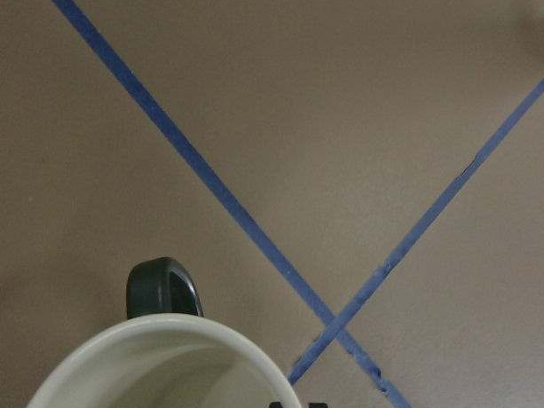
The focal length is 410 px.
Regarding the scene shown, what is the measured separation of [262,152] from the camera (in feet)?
0.91

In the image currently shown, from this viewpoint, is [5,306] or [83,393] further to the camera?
[5,306]

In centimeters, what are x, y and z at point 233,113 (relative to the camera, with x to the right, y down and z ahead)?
(-2.5, -6.0, 27.1)

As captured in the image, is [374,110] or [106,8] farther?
[374,110]

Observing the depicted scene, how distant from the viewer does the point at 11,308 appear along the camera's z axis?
0.21 m

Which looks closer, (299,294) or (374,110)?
(299,294)

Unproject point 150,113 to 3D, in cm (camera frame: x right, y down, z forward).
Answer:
(-7.4, -5.5, 25.1)

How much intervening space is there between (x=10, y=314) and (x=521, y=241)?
38.6 cm

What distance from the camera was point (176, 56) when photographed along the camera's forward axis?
0.26 meters

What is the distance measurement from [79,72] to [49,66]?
0.02 meters

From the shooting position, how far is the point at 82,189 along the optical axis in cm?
23.3

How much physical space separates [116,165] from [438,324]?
0.856 feet

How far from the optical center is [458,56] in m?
0.35

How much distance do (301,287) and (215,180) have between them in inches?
3.63

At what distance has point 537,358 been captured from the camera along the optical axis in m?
0.36

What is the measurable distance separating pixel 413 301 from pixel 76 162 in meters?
0.25

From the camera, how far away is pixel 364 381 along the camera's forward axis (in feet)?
0.95

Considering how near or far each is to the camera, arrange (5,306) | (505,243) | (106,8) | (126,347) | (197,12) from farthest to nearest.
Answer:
1. (505,243)
2. (197,12)
3. (106,8)
4. (5,306)
5. (126,347)

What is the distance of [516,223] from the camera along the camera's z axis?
36.2cm

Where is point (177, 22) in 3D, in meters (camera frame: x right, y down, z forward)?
(-0.060, -0.115, 0.262)

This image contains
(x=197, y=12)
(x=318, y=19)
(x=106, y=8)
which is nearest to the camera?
(x=106, y=8)

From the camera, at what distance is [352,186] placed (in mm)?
301

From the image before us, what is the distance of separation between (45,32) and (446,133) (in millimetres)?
295
